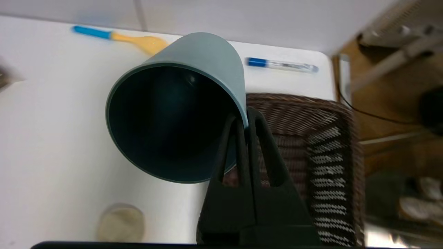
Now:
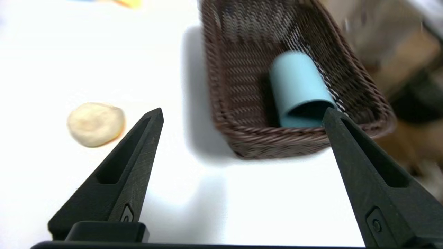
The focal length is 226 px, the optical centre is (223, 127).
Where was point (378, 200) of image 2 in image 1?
on the gripper
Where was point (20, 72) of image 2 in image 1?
[34, 160]
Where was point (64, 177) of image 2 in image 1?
out of view
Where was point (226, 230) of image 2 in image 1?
out of view
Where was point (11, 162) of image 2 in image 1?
out of view
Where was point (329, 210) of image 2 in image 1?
out of view
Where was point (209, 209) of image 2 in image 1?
out of view
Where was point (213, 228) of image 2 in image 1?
out of view
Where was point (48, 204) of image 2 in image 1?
out of view
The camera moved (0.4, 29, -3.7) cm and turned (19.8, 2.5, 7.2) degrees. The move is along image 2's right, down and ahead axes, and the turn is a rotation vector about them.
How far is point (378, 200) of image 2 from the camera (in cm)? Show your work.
In image 1: it moves with the camera, so can't triangulate
Depth ≈ 8.1 cm
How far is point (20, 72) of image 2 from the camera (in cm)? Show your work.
In image 1: (34, 160)
Lens distortion: small
Without the rotation = (34, 160) rotated by (-19.8, -2.5, -7.2) degrees = (-1, 282)
Shift in y = 282 - 72 = 210 px
Pixels from centre = 282 - 127 = 155 px
Depth = (focal length * move down - pixels from centre * move ahead) / shift = (226 * 29 - 155 * (-3.7)) / 210 = (6554 - (-573.5)) / 210 = 7127.5 / 210 = 33.9 cm
